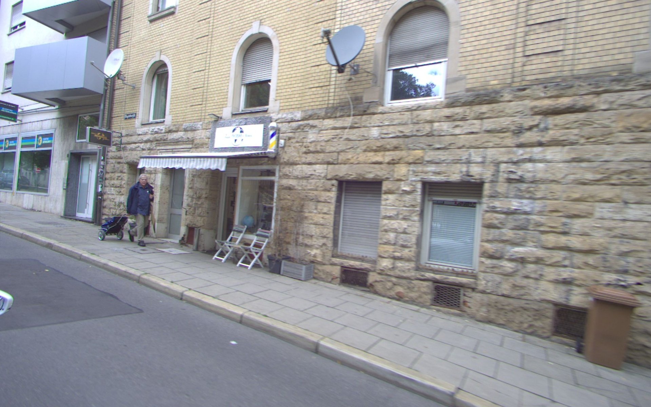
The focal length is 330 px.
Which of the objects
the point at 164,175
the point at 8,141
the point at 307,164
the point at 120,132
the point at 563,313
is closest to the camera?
the point at 563,313

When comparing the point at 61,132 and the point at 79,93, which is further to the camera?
the point at 61,132

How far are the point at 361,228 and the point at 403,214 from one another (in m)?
1.10

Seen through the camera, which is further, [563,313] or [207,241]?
[207,241]

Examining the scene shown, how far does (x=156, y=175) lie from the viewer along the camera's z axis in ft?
32.5

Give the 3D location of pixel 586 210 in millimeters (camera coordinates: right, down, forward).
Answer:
(3650, -26, 4711)

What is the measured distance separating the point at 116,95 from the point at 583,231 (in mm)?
13374

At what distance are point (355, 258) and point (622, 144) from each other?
4351 millimetres

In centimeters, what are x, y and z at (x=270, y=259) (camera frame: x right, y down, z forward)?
(-119, 96, 703)

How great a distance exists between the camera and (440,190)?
6.06m

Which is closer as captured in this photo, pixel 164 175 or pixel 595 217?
pixel 595 217

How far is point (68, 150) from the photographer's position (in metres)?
12.9

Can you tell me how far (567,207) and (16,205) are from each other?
20098 mm

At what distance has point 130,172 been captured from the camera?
10927 millimetres

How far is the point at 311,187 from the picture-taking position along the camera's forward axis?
7097 millimetres

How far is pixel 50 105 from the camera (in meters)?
13.4

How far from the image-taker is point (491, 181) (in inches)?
210

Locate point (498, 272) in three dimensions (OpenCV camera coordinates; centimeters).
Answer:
(268, 89, 522)

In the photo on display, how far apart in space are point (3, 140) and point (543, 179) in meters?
22.0

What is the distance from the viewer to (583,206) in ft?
15.5

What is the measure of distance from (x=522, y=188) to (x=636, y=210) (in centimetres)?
134

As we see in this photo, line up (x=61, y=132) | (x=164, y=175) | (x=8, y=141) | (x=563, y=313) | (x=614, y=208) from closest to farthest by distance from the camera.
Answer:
1. (x=614, y=208)
2. (x=563, y=313)
3. (x=164, y=175)
4. (x=61, y=132)
5. (x=8, y=141)

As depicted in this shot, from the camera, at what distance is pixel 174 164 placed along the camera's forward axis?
23.5 ft
